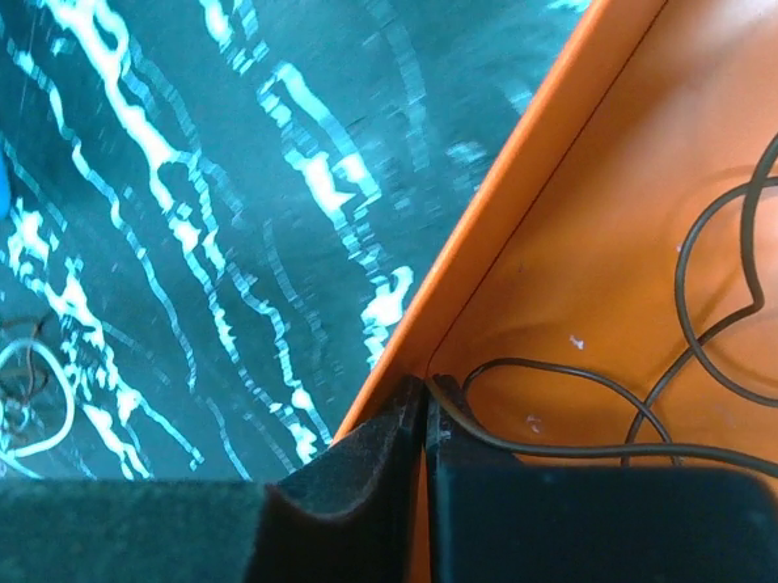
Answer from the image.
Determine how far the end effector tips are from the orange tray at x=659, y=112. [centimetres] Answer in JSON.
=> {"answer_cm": 8.5}
